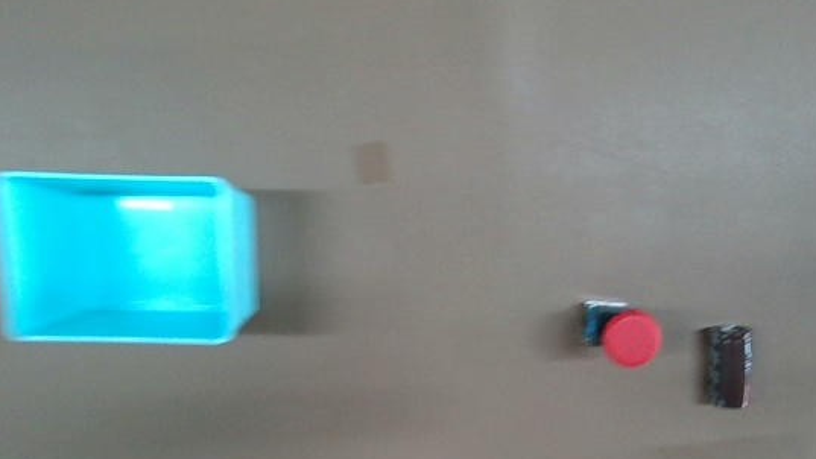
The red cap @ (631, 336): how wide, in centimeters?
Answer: 3.8
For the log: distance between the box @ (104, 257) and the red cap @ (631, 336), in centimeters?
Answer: 39.2
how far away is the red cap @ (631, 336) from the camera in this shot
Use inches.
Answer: 15.3
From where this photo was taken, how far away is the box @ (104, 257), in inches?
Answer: 17.5
